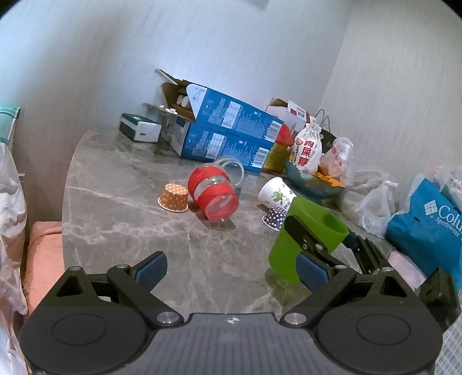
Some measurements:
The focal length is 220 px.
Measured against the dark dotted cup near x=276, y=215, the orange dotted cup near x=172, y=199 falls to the left in the image.
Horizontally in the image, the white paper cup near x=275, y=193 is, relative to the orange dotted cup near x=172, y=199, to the right.
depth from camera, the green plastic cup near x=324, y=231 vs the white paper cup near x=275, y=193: closer
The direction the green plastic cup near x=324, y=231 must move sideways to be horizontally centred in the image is left.
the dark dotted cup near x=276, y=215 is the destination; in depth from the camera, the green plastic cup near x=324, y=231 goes farther
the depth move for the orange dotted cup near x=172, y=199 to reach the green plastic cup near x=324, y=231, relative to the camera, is closer
